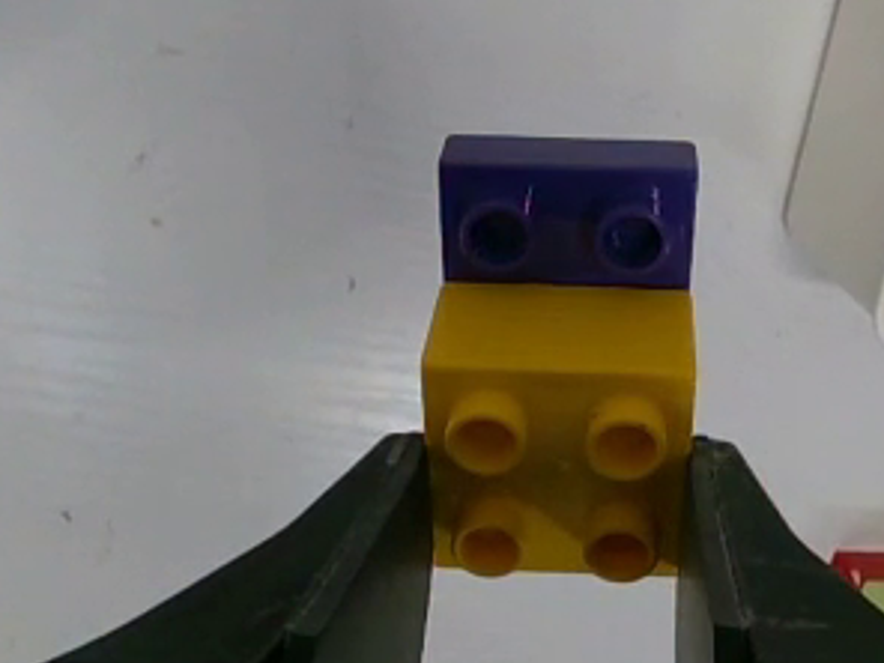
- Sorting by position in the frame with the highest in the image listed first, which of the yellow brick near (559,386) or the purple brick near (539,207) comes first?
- the purple brick
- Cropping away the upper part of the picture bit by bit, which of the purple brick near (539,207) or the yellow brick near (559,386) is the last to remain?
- the yellow brick
